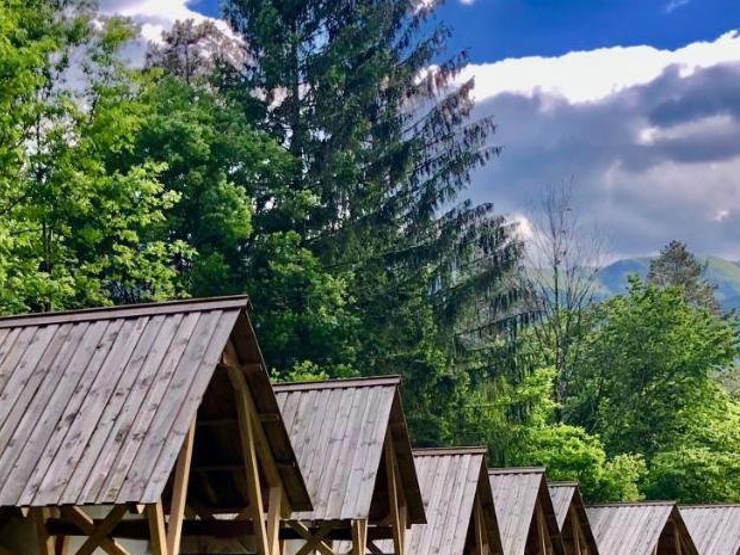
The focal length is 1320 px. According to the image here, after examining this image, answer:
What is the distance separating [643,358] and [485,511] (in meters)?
34.5

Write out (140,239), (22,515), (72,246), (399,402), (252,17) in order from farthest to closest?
(252,17), (140,239), (72,246), (399,402), (22,515)

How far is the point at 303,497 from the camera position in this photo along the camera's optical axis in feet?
62.2

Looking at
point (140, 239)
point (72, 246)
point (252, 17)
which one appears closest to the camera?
point (72, 246)

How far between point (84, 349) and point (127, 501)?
355 cm

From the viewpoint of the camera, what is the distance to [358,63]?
57085mm

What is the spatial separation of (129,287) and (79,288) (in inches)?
316

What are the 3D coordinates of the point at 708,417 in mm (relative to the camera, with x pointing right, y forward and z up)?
(15566, 61090, -6441)

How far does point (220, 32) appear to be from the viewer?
5710 cm

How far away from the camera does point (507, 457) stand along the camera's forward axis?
175ft

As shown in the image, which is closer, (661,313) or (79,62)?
(79,62)

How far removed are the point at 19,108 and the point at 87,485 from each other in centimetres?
1945

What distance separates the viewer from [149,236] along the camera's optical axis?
4622 centimetres

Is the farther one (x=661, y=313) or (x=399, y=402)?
(x=661, y=313)

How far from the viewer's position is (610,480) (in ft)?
172

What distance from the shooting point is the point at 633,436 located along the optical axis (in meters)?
61.6

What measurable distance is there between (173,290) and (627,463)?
21791mm

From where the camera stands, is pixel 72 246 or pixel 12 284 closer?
pixel 12 284

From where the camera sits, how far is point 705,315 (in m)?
65.0

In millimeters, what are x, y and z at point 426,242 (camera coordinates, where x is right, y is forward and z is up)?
(2374, 55571, 1448)

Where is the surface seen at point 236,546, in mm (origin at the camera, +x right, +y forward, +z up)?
(-2164, 21247, -4369)

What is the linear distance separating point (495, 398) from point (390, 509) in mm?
30275

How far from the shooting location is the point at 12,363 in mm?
17482
